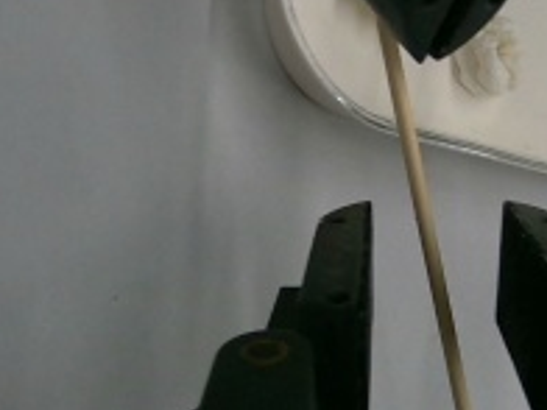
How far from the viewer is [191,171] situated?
0.414 feet

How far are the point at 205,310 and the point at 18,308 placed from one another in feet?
0.107

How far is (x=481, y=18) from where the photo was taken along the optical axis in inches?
3.27

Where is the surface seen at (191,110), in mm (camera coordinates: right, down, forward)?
(-16, -19, 127)

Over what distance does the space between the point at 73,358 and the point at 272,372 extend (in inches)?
2.41

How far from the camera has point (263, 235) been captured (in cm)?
13.3

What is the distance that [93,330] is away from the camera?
114mm

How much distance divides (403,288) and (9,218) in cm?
8.9

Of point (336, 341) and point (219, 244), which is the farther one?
point (219, 244)

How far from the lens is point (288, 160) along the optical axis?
13.8cm

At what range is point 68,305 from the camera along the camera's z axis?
11.3cm

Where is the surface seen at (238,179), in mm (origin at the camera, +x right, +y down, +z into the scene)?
(-7, -5, 131)

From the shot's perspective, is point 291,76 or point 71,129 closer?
point 71,129

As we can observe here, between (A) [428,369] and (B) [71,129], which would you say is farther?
(A) [428,369]

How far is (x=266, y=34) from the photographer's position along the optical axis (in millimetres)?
138

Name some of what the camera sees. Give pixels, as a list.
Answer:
- thin wooden skewer [431, 257]

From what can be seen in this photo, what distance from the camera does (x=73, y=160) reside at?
0.379 feet

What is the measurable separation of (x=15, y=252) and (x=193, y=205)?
3.2 cm
